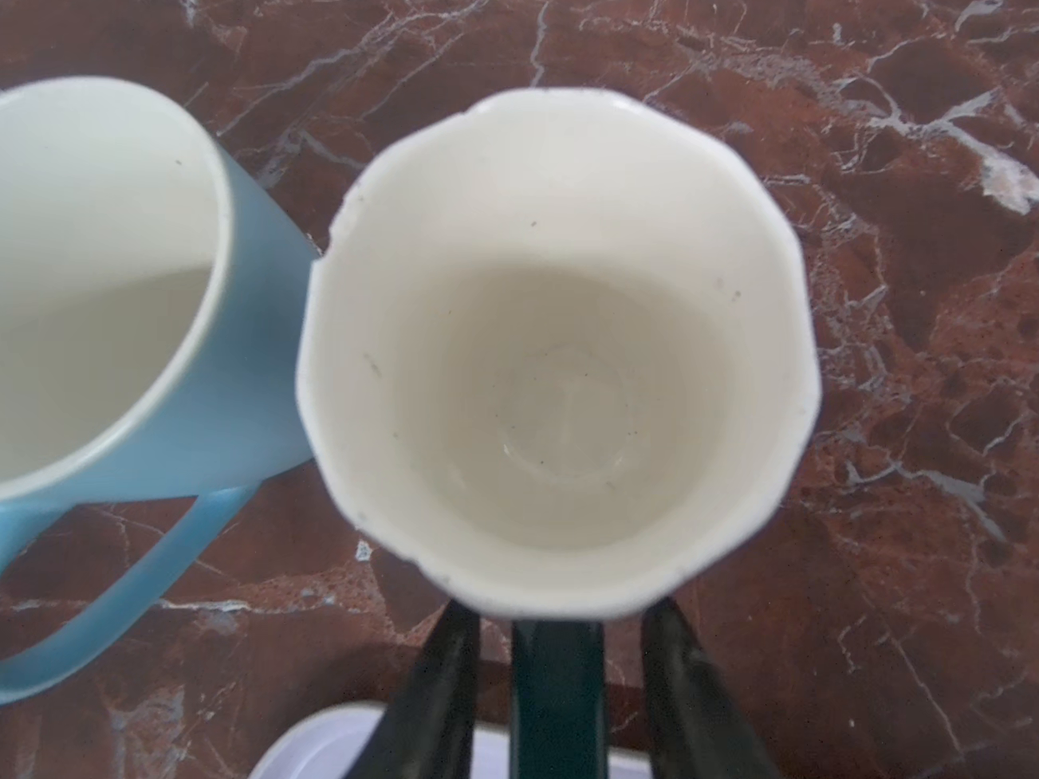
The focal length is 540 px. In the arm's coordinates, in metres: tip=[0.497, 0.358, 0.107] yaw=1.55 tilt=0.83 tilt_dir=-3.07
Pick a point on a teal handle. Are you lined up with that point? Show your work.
Teal handle: pixel (556, 691)
Where the gripper would land if it went straight down: (548, 621)
Gap right in the picture ~ 0.002 m
Gap up in the picture ~ -0.008 m
Picture right, in the arm's axes = (cos(yaw), sin(yaw)) = (cos(1.55), sin(1.55)) = (0.021, 1.000)
Picture up, in the arm's axes = (-sin(yaw), cos(yaw)) = (-1.000, 0.021)
Move = gap right * picture right + gap up * picture up = 0.002 * (0.021, 1.000) + (-0.008) * (-1.000, 0.021) = (0.008, 0.002) m
New position = tip + move = (0.497, 0.358) + (0.008, 0.002) = (0.505, 0.360) m
Length of the move = sqrt(0.008**2 + 0.002**2) = 0.008 m
Lined up (within 0.02 m)? 0.008 < 0.02, so yes
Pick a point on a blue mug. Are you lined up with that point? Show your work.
Blue mug: pixel (57, 296)
Where the gripper would land if it went straight down: (548, 621)
Gap right in the picture ~ -0.131 m
Gap up in the picture ~ 0.068 m
Picture right, in the arm's axes = (cos(yaw), sin(yaw)) = (cos(1.55), sin(1.55)) = (0.021, 1.000)
Picture up, in the arm's axes = (-sin(yaw), cos(yaw)) = (-1.000, 0.021)
Move = gap right * picture right + gap up * picture up = -0.131 * (0.021, 1.000) + 0.068 * (-1.000, 0.021) = (-0.071, -0.130) m
New position = tip + move = (0.497, 0.358) + (-0.071, -0.130) = (0.426, 0.228) m
Length of the move = sqrt((-0.071)**2 + (-0.130)**2) = 0.148 m
Lined up (within 0.02 m)? 0.148 >= 0.02, so no
